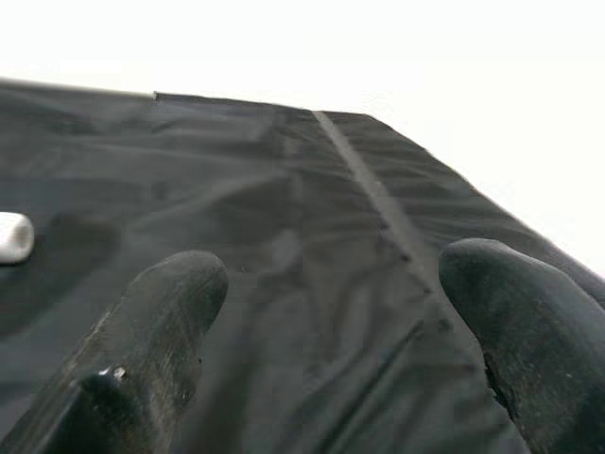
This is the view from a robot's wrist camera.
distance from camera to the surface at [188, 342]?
Approximately 3.0 inches.
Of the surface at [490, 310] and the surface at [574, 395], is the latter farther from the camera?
no
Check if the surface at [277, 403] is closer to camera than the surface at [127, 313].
no
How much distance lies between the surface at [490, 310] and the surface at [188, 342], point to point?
My estimate is 2.5 inches.
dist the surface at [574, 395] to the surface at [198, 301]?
Best guess: 2.7 inches.
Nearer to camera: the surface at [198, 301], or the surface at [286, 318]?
the surface at [198, 301]
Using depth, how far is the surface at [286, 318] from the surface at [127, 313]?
It's about 5.6 inches.
